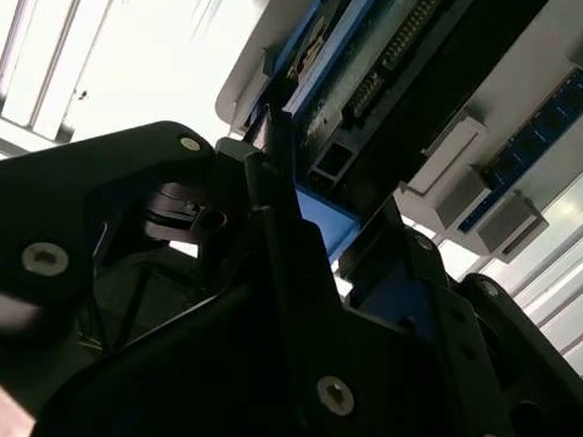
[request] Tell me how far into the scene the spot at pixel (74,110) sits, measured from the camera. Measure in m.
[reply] That's 0.273 m.
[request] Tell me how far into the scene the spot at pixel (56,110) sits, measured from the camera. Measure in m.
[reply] That's 0.272 m.
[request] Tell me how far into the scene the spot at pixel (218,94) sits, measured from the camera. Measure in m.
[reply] That's 0.263 m.
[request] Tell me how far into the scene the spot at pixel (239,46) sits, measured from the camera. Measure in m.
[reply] That's 0.253 m.
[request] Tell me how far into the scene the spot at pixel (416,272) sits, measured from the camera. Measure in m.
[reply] That's 0.109 m.
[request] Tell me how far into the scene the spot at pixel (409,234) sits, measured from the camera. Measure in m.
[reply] That's 0.123 m.
